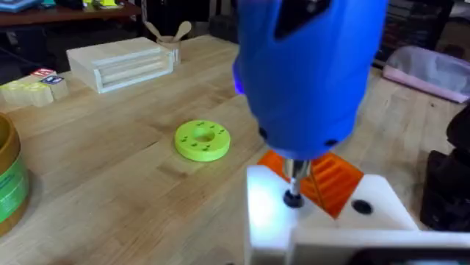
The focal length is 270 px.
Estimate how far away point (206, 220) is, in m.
0.332
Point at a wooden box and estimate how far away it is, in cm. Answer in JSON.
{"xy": [111, 65], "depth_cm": 55.6}
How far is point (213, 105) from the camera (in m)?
0.554
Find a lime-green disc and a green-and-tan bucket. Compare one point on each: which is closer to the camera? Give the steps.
Lime-green disc: pixel (201, 135), depth: about 45.3 cm
Green-and-tan bucket: pixel (13, 172), depth: about 26.9 cm
Comparison: 26.9 < 45.3
Answer: green-and-tan bucket
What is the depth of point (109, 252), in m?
0.286
